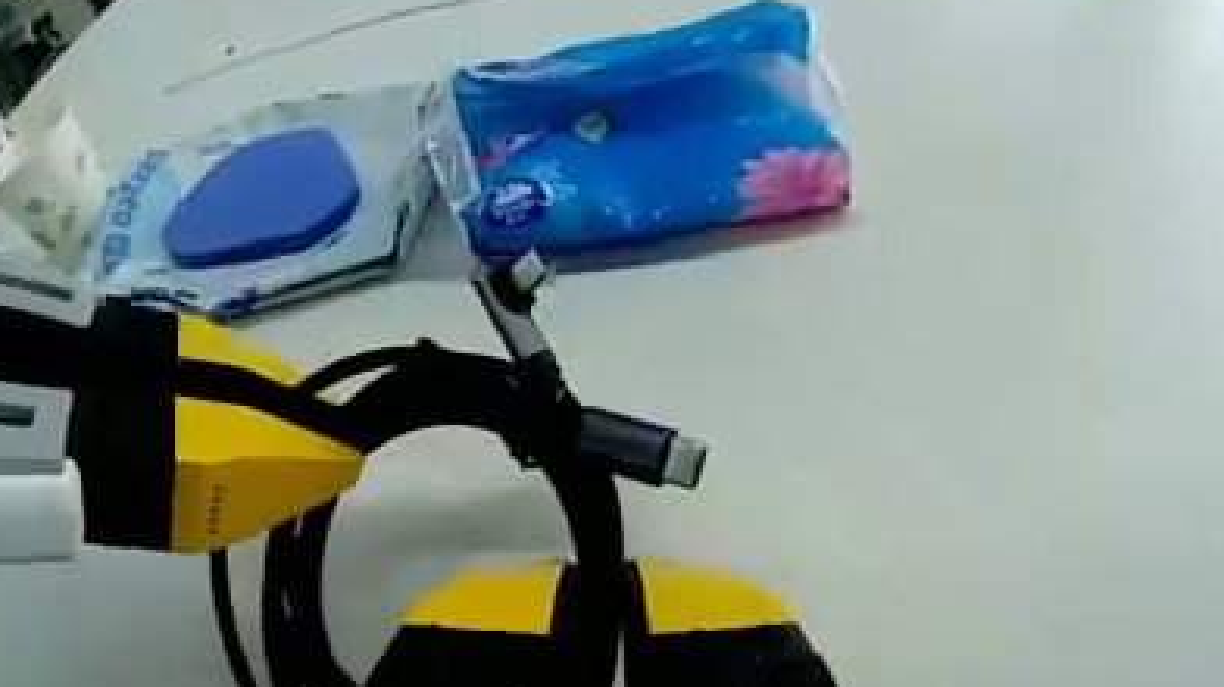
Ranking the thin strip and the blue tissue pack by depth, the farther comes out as the thin strip.
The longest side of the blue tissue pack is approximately 13 centimeters.
